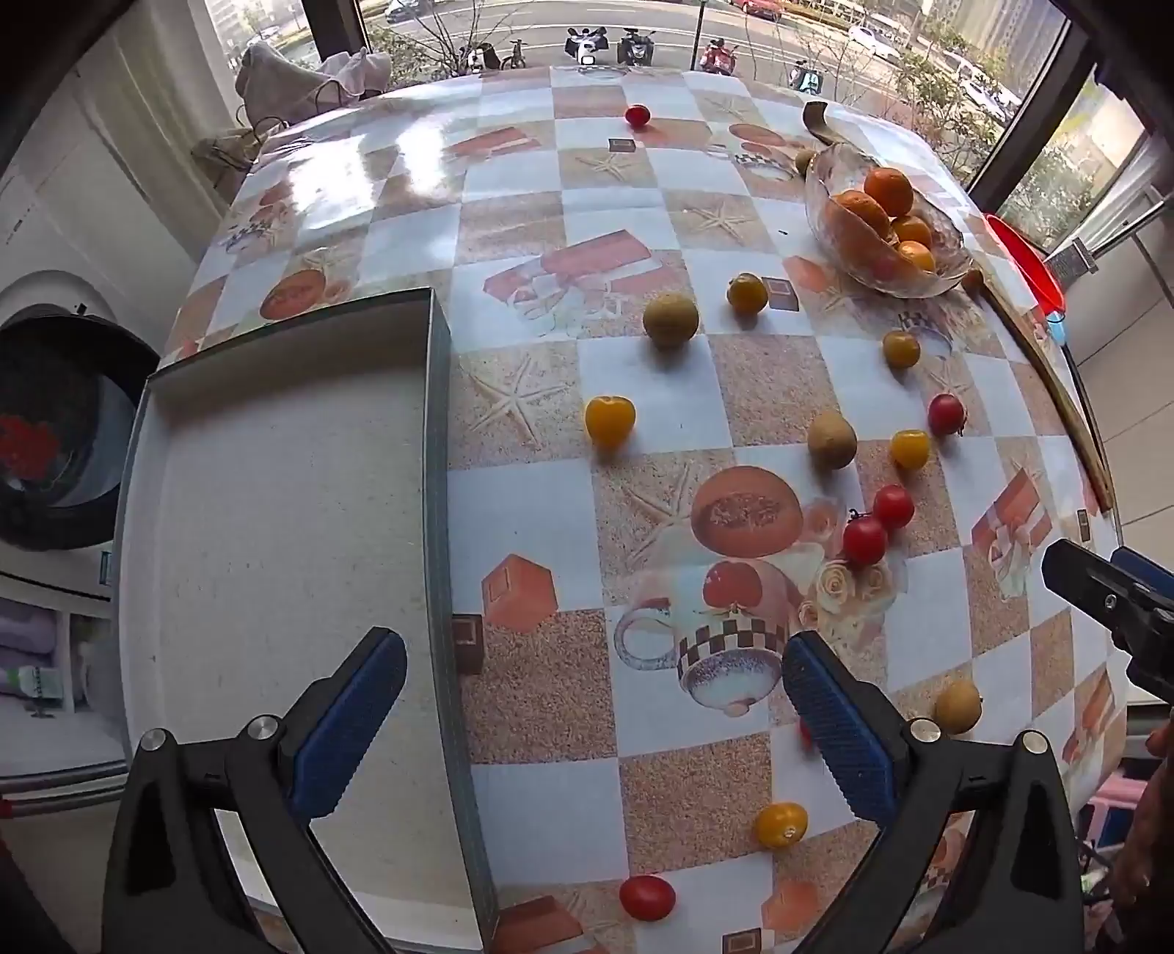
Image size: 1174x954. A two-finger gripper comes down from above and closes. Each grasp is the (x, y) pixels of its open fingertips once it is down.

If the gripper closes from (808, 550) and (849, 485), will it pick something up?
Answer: No

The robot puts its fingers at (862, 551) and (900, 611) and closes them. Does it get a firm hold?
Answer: No

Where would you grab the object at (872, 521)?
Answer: [[836, 577], [875, 511]]

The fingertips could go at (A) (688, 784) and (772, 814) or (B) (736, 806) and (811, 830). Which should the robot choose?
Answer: B

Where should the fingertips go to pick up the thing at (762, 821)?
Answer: [[737, 852], [813, 783]]

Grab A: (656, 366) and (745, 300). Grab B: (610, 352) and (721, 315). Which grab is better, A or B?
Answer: B

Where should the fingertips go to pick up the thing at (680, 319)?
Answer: [[621, 318], [714, 344]]

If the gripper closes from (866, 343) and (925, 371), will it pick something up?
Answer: Yes

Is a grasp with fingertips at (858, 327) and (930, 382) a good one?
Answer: Yes

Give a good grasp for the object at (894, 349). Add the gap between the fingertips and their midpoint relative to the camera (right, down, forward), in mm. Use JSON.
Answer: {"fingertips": [[892, 329], [899, 382]], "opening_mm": 40, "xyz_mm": [179, -87, 212]}

